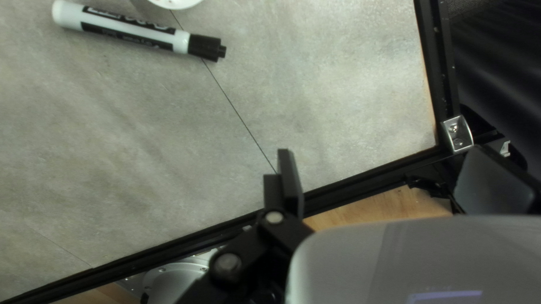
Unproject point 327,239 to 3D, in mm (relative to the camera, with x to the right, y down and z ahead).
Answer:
(15, 22, 78)

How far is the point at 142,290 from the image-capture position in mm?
451

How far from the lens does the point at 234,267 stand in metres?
0.09

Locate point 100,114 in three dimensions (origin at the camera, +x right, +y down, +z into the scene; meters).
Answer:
(-0.143, -0.034, 0.259)

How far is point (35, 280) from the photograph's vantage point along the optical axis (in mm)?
400

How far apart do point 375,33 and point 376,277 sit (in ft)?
0.70

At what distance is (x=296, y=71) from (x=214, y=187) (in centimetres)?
14.7

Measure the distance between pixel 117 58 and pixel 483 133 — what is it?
33.2 centimetres

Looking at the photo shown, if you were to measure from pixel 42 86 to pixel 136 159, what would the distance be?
0.308 ft

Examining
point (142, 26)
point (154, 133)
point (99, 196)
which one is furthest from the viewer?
point (99, 196)

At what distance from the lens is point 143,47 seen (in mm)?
229

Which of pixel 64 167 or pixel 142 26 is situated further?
pixel 64 167

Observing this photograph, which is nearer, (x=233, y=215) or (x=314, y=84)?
(x=314, y=84)

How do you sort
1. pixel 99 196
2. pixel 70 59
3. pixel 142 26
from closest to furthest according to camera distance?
pixel 142 26 → pixel 70 59 → pixel 99 196

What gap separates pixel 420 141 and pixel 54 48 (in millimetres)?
321

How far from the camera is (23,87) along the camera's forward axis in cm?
24.0

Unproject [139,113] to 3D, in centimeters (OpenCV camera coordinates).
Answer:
(-11.1, -3.5, 26.1)

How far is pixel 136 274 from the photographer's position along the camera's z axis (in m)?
0.38

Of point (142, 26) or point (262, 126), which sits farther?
point (262, 126)

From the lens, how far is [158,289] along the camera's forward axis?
1.296ft

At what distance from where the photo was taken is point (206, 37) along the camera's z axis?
0.22 m

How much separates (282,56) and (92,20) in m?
0.14

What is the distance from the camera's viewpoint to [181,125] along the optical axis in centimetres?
27.1
